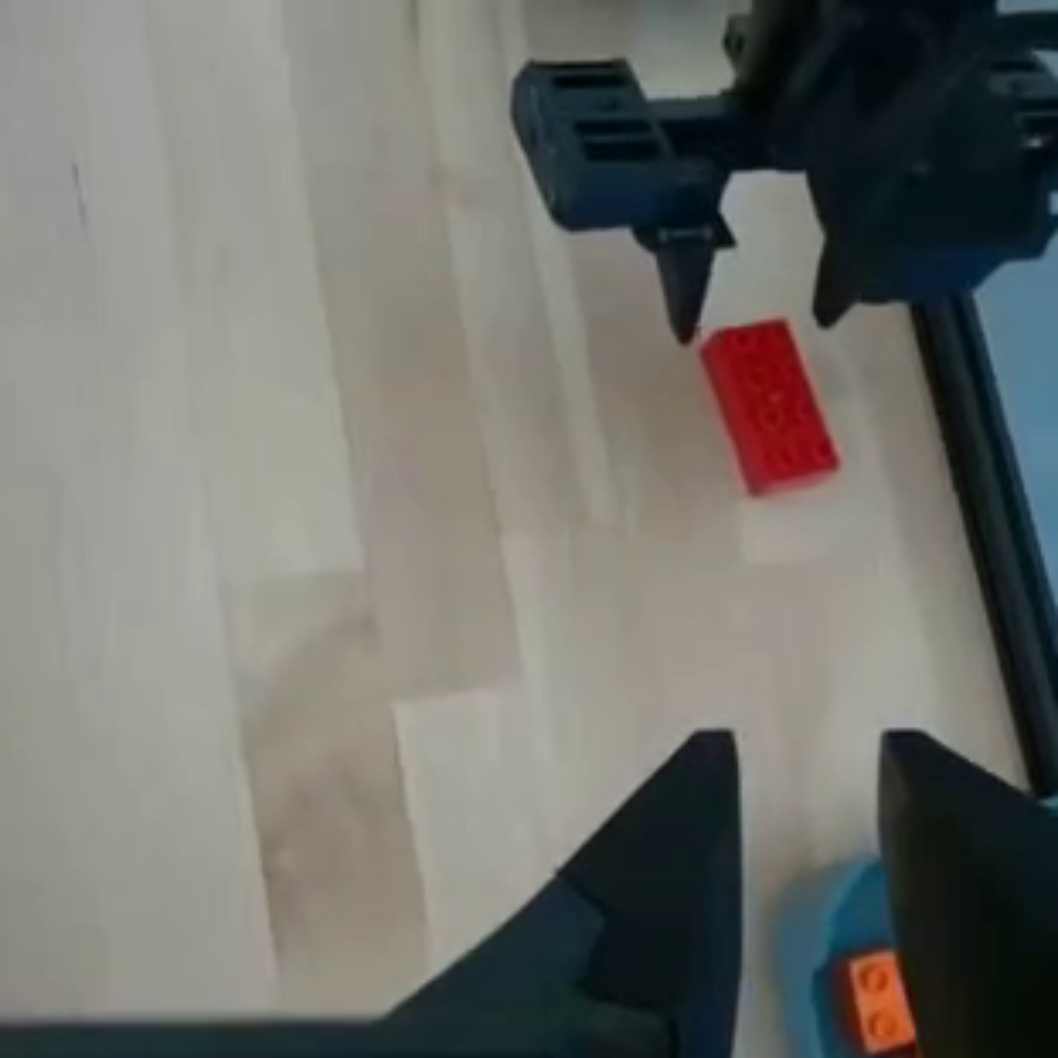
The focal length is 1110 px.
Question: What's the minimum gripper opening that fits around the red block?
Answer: 35 mm.

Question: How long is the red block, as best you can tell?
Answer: 65 mm.

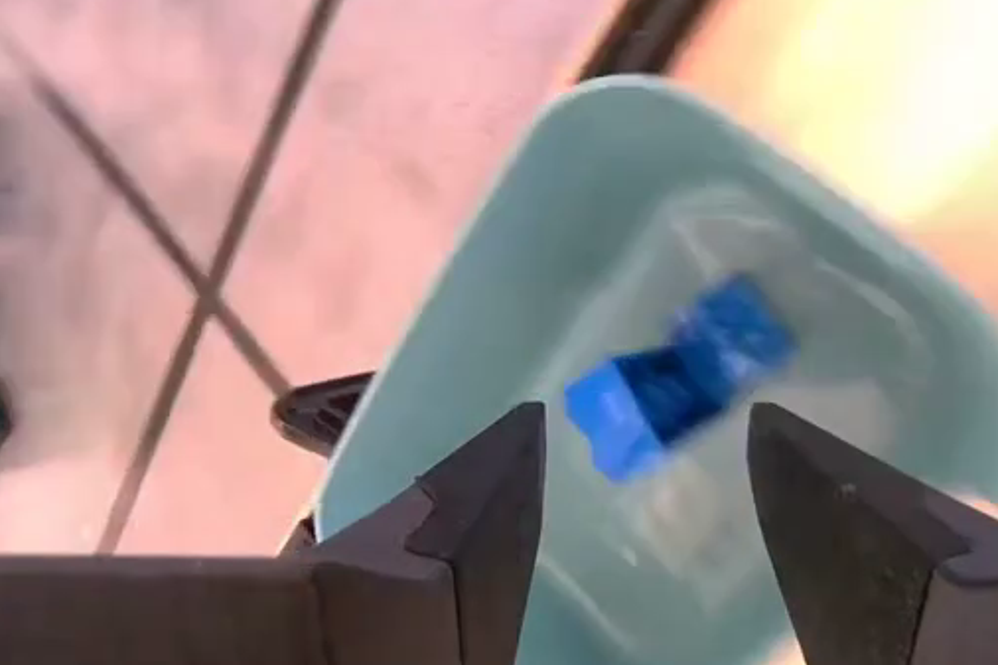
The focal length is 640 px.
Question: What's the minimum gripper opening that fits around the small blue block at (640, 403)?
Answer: 40 mm.

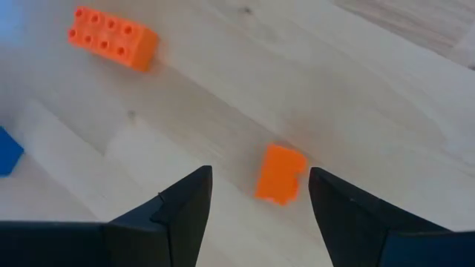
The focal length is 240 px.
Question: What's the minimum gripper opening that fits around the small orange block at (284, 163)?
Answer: 23 mm.

